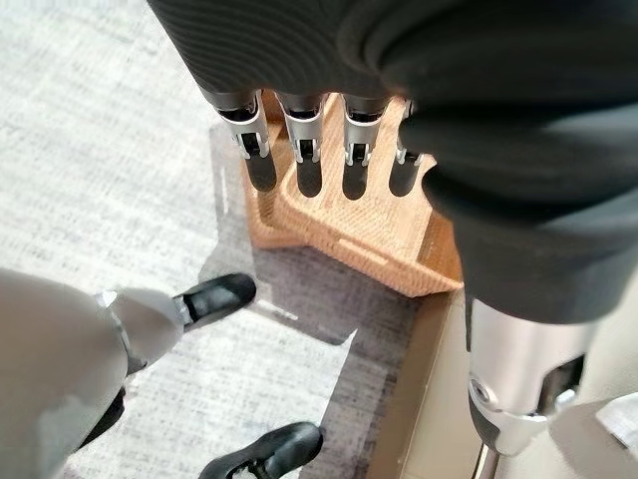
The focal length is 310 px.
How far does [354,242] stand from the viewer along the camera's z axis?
16.20 inches

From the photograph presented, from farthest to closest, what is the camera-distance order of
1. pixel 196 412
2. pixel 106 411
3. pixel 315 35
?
pixel 196 412, pixel 106 411, pixel 315 35

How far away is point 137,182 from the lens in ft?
1.760

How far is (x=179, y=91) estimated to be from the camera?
58.9 cm

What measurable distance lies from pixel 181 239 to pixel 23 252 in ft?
0.735

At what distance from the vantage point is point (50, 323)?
0.131 m

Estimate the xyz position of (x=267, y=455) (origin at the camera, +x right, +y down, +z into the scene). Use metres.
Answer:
(-0.094, 0.312, 0.488)

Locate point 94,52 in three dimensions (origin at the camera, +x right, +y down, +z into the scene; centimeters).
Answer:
(-42.3, -37.3, 55.6)

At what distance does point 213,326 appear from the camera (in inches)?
21.01

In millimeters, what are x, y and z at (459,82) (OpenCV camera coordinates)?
(21, -28, 49)

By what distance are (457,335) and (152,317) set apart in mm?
354

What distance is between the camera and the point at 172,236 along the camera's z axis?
53.7 cm

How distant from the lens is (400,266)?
0.421 m

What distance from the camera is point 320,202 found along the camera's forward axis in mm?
493

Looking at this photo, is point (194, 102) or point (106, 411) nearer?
point (106, 411)

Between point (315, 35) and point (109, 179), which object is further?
point (109, 179)

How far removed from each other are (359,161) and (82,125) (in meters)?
0.597

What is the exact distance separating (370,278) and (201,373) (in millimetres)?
351

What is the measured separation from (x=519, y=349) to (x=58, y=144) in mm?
693

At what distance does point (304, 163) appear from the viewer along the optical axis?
0.168m

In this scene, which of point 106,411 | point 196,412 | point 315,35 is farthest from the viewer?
point 196,412

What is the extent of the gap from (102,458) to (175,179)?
45.8 centimetres

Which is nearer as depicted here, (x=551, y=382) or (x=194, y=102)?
(x=551, y=382)
